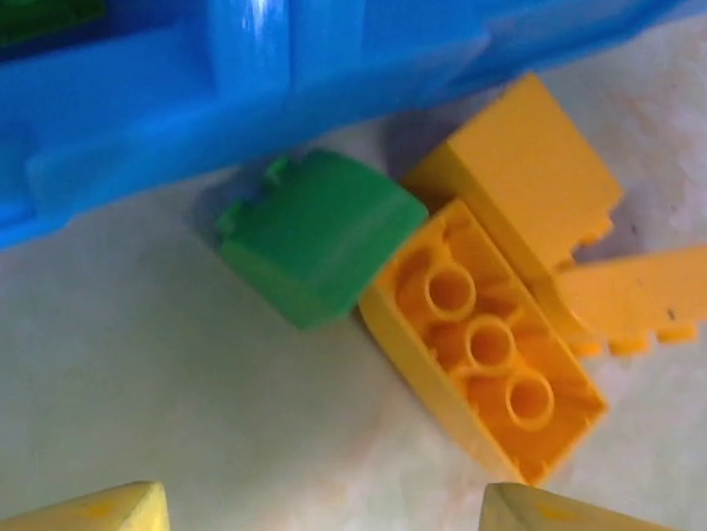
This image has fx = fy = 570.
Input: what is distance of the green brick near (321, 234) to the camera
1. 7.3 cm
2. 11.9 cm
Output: 2. 11.9 cm
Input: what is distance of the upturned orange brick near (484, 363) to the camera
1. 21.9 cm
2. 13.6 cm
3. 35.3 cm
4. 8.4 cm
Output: 2. 13.6 cm
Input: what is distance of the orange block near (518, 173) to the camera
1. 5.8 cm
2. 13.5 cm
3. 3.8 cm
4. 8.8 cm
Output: 2. 13.5 cm
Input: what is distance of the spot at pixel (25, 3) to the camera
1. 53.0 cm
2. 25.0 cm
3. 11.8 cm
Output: 3. 11.8 cm
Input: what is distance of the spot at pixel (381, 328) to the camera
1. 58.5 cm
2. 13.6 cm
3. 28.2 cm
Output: 2. 13.6 cm
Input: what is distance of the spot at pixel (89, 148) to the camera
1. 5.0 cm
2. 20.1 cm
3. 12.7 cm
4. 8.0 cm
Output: 4. 8.0 cm
